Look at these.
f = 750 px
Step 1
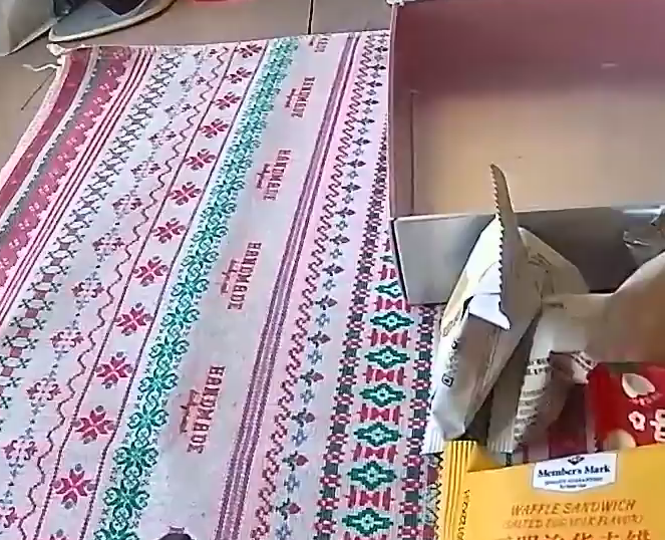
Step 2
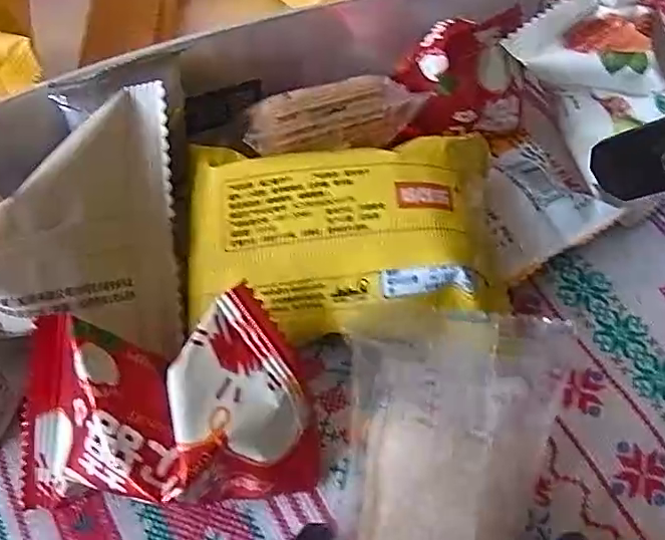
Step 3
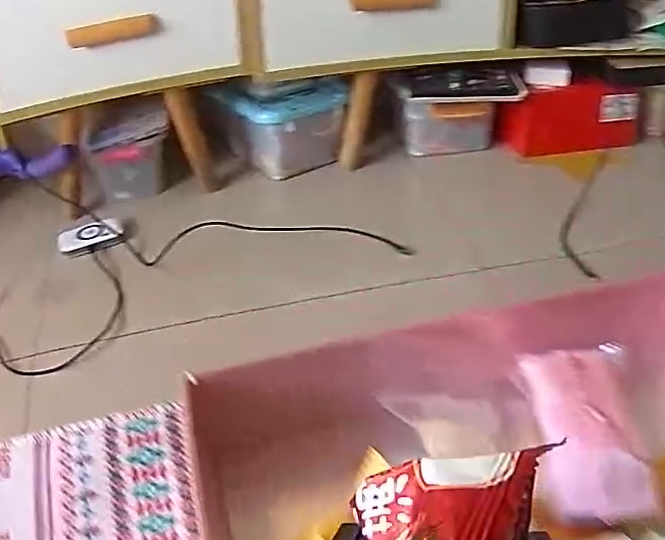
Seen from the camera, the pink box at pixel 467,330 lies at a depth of 31.8cm.
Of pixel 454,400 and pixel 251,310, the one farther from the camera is pixel 251,310.
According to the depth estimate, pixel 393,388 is 32.1cm from the camera.
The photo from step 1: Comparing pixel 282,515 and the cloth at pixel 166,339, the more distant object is the cloth at pixel 166,339.
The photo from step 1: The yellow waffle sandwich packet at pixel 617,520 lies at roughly 17.3cm from the camera.
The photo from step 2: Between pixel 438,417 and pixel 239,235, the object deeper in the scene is pixel 239,235.
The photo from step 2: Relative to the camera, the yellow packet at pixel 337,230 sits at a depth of 17.7cm.
